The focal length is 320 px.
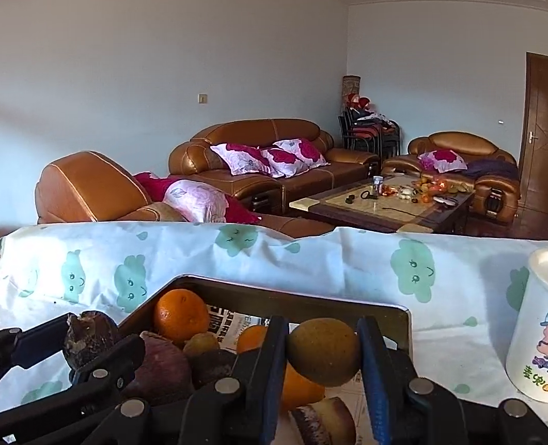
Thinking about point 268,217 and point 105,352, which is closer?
point 105,352

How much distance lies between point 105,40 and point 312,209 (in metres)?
2.080

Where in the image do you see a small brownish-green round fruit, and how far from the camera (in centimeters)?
[325, 352], 9.7 centimeters

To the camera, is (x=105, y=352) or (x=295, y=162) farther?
(x=295, y=162)

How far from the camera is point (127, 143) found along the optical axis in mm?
2334

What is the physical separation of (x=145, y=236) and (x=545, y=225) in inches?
155.96

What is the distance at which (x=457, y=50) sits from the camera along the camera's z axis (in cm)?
322.8

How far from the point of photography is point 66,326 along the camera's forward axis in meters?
0.147

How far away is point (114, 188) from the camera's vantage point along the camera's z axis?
117.3 cm

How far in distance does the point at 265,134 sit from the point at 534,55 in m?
3.572

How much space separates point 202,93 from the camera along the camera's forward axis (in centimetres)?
275.6

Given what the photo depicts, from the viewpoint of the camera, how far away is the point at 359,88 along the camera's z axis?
426.3cm

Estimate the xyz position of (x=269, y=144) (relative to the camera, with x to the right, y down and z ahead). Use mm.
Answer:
(-57, -758, 3044)

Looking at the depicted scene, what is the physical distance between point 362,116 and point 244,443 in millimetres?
4252

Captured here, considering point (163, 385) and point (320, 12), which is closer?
point (163, 385)

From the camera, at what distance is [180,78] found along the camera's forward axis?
2537 mm

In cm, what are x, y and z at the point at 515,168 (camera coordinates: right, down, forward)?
(263.7, -66.6, 273.6)

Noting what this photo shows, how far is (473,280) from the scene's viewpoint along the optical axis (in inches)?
9.88
